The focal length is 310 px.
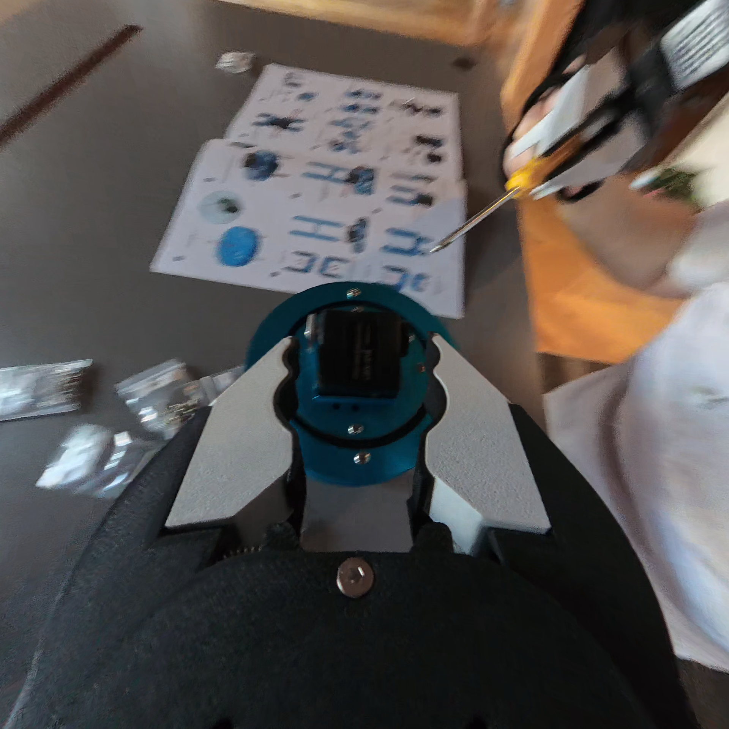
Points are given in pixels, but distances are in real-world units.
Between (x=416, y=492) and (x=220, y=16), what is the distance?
2.613 feet

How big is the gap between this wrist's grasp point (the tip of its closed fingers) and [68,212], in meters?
0.345

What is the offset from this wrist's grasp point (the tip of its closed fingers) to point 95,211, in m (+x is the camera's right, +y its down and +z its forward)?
(-0.263, -0.135, 0.147)

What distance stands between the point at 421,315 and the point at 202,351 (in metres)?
0.176

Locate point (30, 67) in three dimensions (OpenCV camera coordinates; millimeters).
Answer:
(-434, -385, 397)

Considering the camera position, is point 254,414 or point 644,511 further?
point 644,511

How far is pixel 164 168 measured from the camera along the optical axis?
1.103 feet

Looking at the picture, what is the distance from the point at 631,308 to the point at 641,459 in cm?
227.3

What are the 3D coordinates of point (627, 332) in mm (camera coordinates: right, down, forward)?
(1584, -191, 1845)

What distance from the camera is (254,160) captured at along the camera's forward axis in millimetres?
333

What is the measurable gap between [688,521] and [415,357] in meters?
0.241

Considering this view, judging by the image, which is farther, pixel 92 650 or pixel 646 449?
pixel 646 449

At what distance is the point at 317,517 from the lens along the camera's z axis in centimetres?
20.2

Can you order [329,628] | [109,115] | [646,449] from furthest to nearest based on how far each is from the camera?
[109,115], [646,449], [329,628]

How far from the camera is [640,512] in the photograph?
0.851ft

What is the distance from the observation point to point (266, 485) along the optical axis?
0.069 m

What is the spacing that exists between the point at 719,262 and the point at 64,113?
0.717m

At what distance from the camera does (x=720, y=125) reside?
2194mm

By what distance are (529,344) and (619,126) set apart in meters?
0.162

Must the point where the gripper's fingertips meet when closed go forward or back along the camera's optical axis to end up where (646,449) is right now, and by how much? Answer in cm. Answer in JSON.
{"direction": "forward", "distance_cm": 10.2}

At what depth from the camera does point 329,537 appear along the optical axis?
19.8 cm

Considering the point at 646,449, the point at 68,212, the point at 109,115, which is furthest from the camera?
the point at 109,115

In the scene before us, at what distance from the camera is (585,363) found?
1.759 feet

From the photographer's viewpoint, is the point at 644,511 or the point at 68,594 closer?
the point at 68,594

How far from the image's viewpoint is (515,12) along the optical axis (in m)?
3.500

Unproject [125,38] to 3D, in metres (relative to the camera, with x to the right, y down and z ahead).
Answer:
(-0.356, -0.485, 0.456)

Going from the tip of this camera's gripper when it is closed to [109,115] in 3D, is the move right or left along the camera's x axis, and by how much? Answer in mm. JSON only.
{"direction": "left", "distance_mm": 307}
